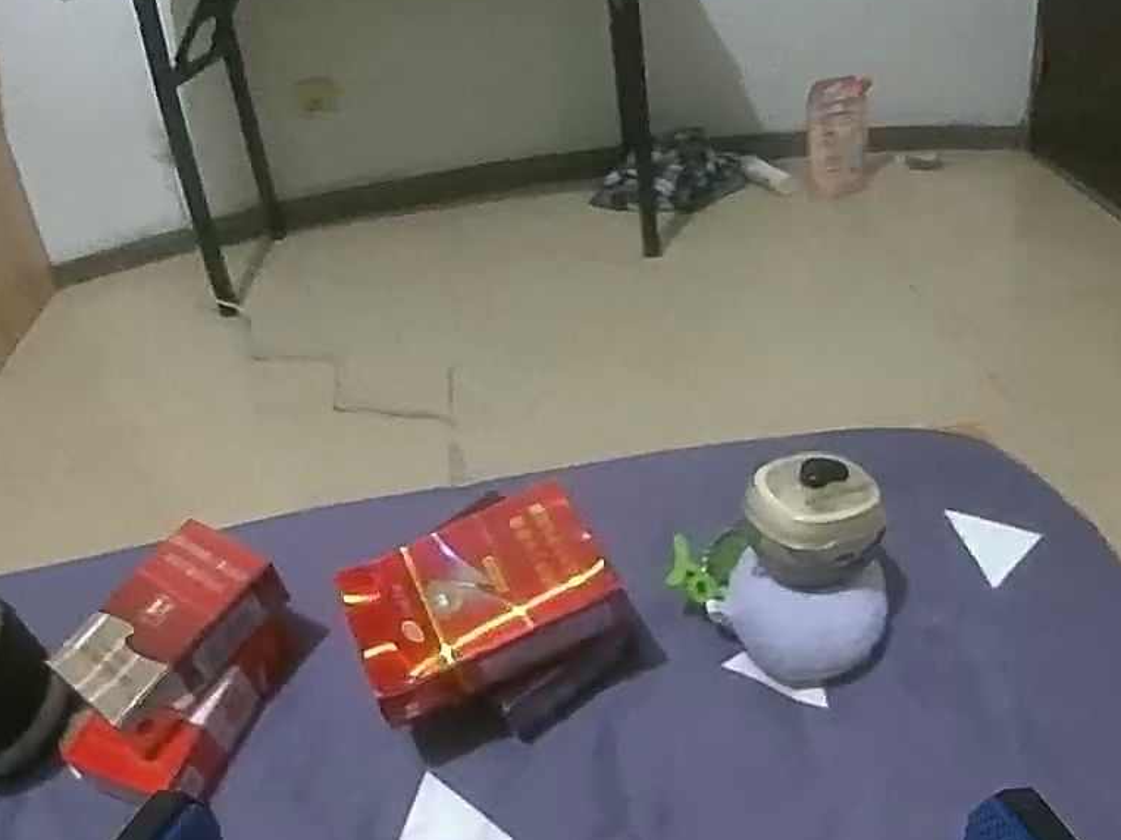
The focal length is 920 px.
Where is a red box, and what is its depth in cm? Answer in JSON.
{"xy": [510, 583], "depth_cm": 33.5}
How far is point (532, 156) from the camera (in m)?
1.980
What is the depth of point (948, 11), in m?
1.707
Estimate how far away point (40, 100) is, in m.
1.671
